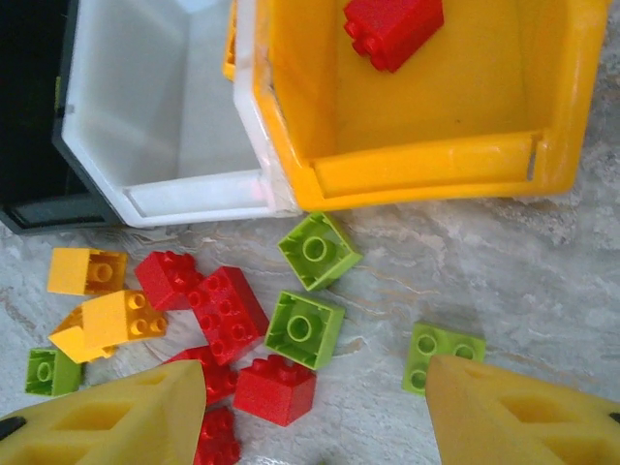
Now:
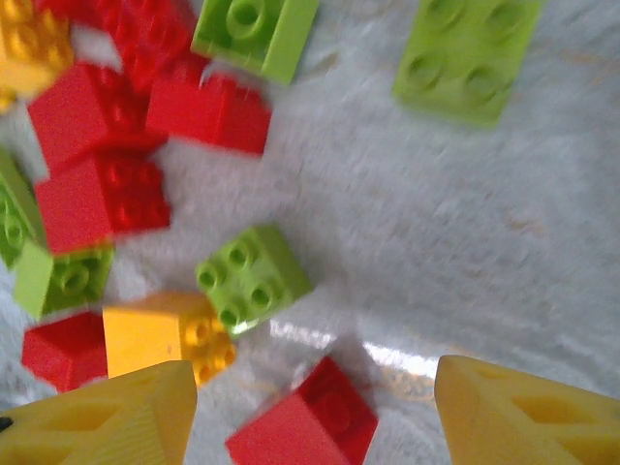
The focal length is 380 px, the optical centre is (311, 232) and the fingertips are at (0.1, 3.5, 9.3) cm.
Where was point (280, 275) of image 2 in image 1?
out of view
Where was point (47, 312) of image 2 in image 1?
out of view
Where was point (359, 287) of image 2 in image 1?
out of view
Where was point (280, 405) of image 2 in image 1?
out of view
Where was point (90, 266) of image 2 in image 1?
out of view
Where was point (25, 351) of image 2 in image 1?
out of view
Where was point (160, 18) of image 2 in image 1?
[240, 322]
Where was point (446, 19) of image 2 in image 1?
[429, 352]
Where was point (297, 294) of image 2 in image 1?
out of view
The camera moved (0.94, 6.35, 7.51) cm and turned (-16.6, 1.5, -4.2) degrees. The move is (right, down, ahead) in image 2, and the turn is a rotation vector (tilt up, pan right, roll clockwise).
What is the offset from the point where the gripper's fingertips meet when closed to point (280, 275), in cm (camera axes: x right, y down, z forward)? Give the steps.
Same point in image 1: out of view, so can't triangulate
Depth by eye: about 13.3 cm
Right of the camera = (x - centre x) * depth / focal length = (280 - 311) * 13.3 / 380 = -1.1 cm
Down from the camera = (y - centre y) * depth / focal length = (275 - 232) * 13.3 / 380 = 1.5 cm
From the fingertips = (right, down, depth) - fingertips = (-1.1, 1.5, 13.3) - (0.1, 3.5, 9.3) = (-1.2, -2.0, 4.0) cm
Between the fingers? no
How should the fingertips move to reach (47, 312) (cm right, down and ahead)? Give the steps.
Same point in image 1: out of view, so can't triangulate
Depth by eye: about 16.8 cm
Right of the camera = (x - centre x) * depth / focal length = (47 - 311) * 16.8 / 380 = -11.7 cm
Down from the camera = (y - centre y) * depth / focal length = (312 - 232) * 16.8 / 380 = 3.5 cm
From the fingertips = (right, down, depth) - fingertips = (-11.7, 3.5, 16.8) - (0.1, 3.5, 9.3) = (-11.8, 0.0, 7.5) cm
Between the fingers? no
